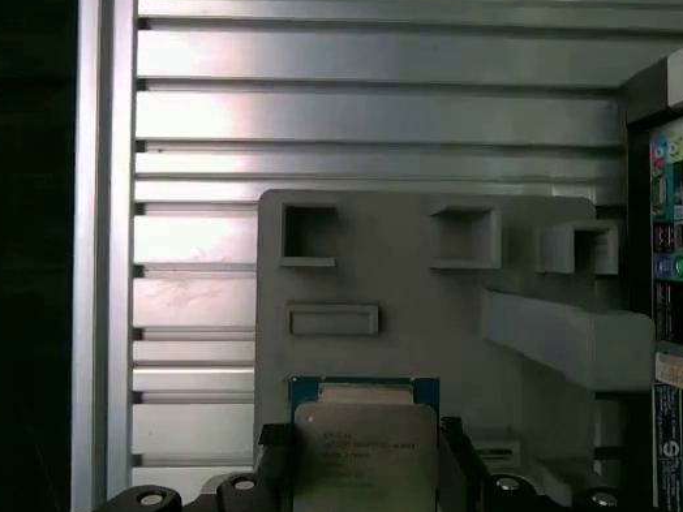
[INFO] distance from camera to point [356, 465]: 6.0 in
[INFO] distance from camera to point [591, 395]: 13.2 in
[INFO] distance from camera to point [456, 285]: 12.9 in
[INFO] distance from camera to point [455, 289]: 12.9 in
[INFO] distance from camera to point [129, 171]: 12.7 in
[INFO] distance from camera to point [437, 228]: 12.9 in
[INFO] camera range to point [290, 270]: 12.7 in
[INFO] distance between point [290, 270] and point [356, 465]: 7.1 in
